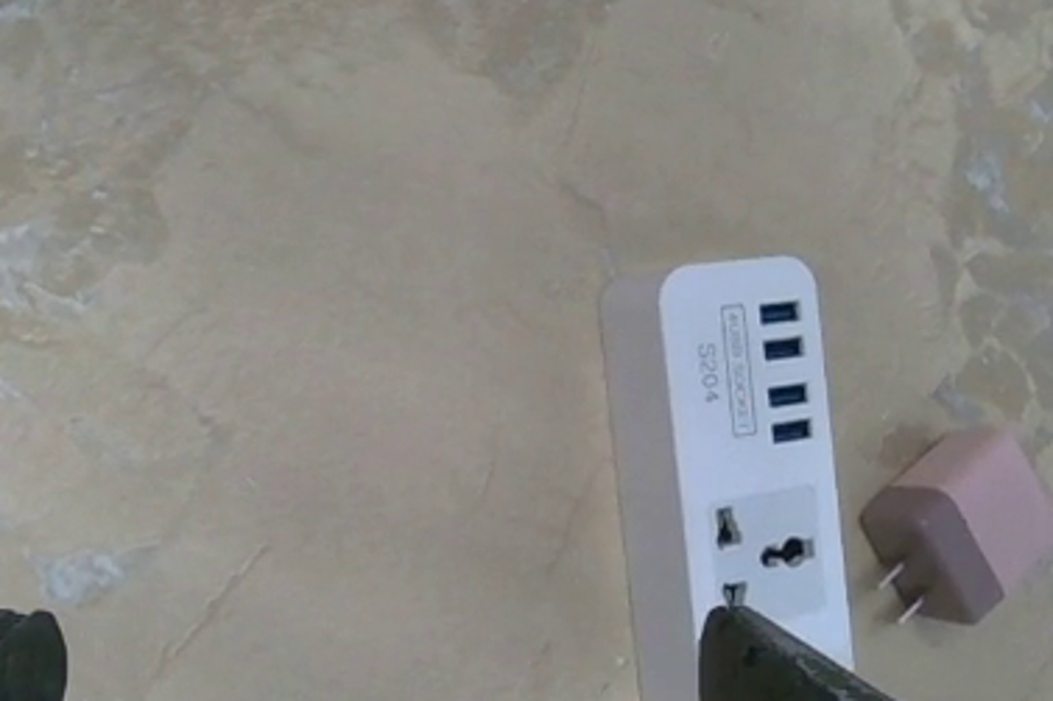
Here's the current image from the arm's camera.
is the plug near <959, 520> too wide for a gripper opening of 1.1 inches?
Yes.
Move the plug near <959, 520>, not the camera: which way, horizontally, gets it centred in the image?
left
